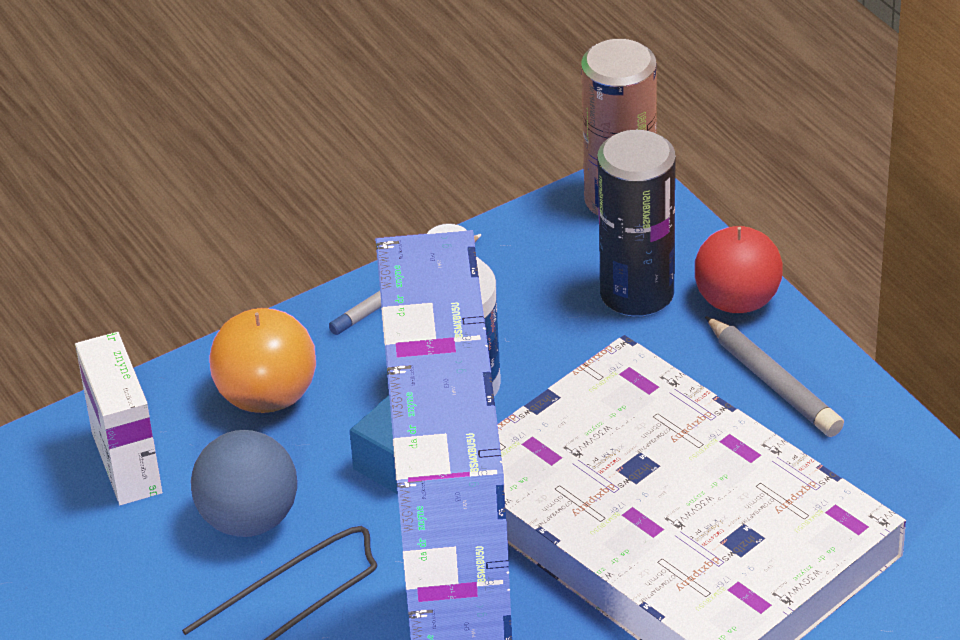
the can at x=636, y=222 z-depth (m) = 2.0
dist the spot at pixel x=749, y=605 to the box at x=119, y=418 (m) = 0.4
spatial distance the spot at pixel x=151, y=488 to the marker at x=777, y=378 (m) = 0.4
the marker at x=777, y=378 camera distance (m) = 2.0
